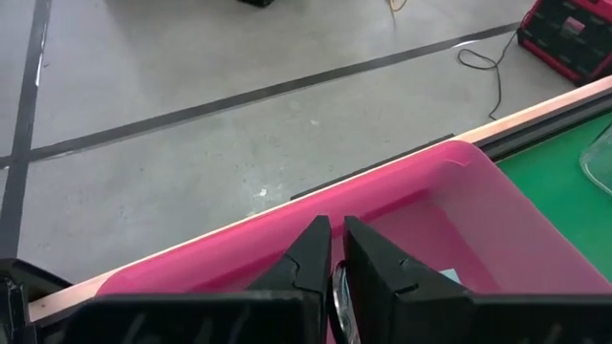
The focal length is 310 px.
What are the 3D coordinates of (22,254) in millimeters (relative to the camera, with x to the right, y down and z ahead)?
(-1003, 280, 1075)

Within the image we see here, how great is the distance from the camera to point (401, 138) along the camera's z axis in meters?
1.413

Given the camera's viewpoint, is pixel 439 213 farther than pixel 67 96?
No

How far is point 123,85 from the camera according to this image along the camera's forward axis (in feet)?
5.169

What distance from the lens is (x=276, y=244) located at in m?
0.212

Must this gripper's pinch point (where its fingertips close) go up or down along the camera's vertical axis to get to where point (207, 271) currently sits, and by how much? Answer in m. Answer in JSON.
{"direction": "down", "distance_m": 0.043}

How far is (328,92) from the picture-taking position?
1.578 meters

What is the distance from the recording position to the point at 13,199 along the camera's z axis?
3.916 feet

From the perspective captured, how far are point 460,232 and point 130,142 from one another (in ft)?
4.778

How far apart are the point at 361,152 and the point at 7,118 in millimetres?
1647

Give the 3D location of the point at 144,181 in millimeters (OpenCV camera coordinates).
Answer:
(-667, 25, 1256)

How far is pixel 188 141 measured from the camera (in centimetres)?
137.5

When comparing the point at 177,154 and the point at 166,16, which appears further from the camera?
the point at 166,16

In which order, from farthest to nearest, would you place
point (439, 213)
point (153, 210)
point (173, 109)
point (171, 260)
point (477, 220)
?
1. point (173, 109)
2. point (153, 210)
3. point (439, 213)
4. point (477, 220)
5. point (171, 260)

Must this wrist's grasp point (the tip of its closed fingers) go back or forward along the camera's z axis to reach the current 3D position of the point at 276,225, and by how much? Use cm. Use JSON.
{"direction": "forward", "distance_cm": 8.2}

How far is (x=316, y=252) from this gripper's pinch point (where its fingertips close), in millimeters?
36

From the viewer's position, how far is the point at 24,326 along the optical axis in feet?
0.622

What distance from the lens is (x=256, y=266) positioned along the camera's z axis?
223mm

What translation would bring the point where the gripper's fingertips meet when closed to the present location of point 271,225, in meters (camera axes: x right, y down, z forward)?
(-0.033, 0.011, 0.079)

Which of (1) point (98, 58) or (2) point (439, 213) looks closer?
(2) point (439, 213)

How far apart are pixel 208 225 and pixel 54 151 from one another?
81.3cm

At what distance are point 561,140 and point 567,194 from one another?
0.207 ft

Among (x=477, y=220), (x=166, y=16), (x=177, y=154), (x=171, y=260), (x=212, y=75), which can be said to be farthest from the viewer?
(x=166, y=16)

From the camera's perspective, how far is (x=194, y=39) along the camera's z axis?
180.3 centimetres

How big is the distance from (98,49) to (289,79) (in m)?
1.113

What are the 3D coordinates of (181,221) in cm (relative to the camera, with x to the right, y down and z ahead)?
(-47.8, 17.4, 115.9)

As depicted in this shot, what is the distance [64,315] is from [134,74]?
1.732 meters
